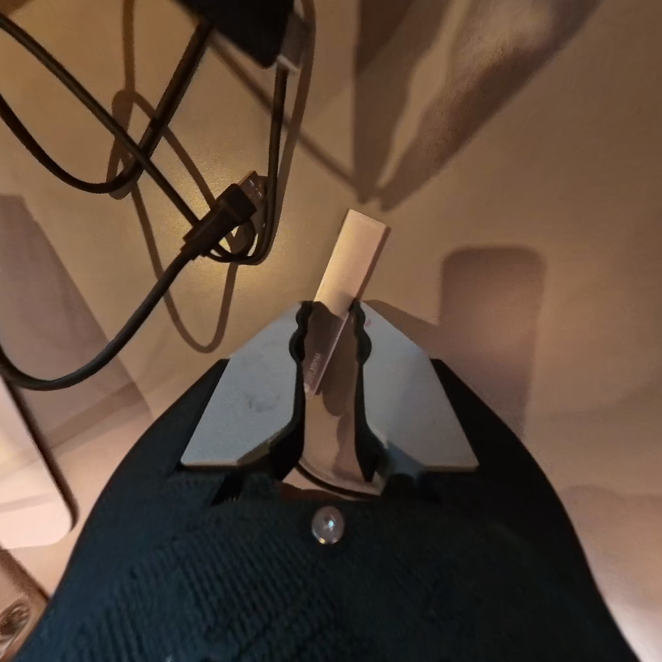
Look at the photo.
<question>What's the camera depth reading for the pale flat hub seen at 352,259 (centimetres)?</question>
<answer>14.5</answer>
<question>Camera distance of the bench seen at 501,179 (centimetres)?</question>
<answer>13.5</answer>
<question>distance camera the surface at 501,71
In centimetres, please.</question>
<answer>12.4</answer>
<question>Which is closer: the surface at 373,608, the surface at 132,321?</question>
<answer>surface at 373,608</answer>
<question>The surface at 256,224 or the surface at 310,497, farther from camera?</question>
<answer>surface at 310,497</answer>
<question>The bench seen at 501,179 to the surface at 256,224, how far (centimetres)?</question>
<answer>12.5</answer>
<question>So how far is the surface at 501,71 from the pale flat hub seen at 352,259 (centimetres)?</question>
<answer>10.5</answer>
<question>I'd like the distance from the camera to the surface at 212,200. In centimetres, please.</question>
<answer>14.6</answer>
